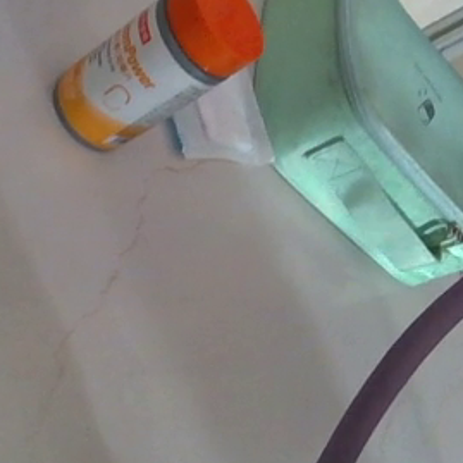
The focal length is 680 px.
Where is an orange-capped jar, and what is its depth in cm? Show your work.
Location: (198, 35)
Opposite edges: (127, 25), (187, 103)
Size in the image = √((187 - 127)² + (103 - 25)²) = 98 px
True size ≈ 4.8 cm
Depth = focal length × true size / size in the image = 680 × 4.8 / 98 = 33.3 cm
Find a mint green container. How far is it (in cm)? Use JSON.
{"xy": [377, 129], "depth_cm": 46.9}
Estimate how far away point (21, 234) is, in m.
0.323
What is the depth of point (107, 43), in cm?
34.8
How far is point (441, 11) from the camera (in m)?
0.817
